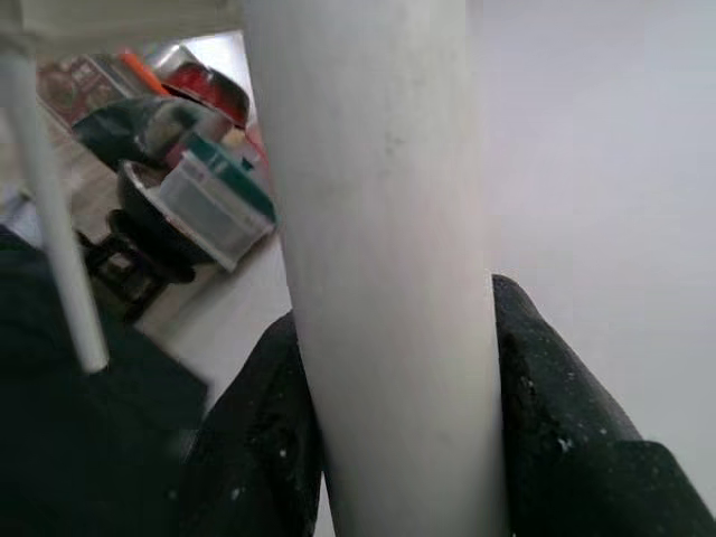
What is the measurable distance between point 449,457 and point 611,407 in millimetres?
23

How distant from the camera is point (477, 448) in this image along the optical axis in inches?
2.44

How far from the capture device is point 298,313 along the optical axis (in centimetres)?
6.6

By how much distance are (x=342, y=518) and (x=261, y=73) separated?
0.216 feet

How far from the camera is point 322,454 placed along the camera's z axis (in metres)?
0.069

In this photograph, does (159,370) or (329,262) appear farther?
(159,370)

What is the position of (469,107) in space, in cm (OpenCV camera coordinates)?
(1.5, -2.1, 6.0)

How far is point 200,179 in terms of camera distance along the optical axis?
1073 millimetres

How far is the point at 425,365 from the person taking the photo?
0.058m

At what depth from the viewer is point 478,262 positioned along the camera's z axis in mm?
61

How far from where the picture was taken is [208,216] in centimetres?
110.3

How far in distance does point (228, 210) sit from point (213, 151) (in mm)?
143

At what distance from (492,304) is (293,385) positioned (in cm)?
3.1

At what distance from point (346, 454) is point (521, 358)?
2.8 cm

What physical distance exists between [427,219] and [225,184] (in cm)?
109.6

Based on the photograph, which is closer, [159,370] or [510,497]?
[510,497]

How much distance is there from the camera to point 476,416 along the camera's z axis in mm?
61

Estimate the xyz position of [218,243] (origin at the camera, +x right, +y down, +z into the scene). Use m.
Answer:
(-0.342, -0.051, 1.127)

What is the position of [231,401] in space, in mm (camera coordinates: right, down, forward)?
(-18, 20, 66)

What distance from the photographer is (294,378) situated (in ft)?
0.222
